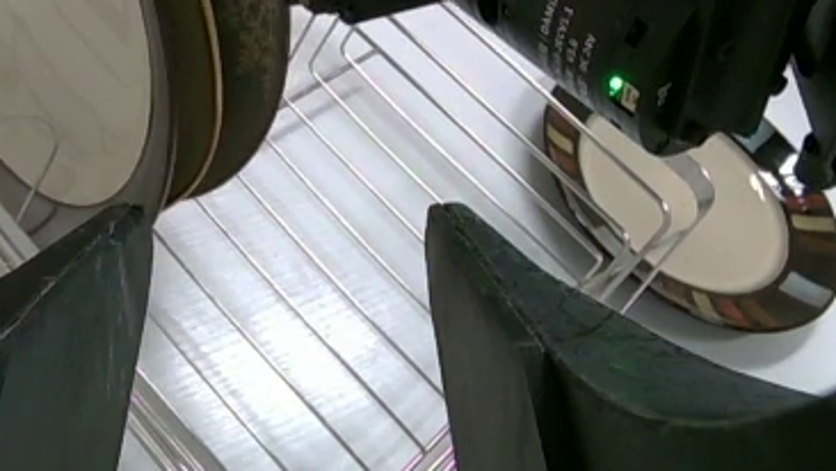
> Is the grey patterned plate located at x=234, y=17 located on the left relative to the gripper in this image? True or false?
true
> How far apart are the jaw tips and the dark-rimmed plate located at x=28, y=5 (millimetres)?
261
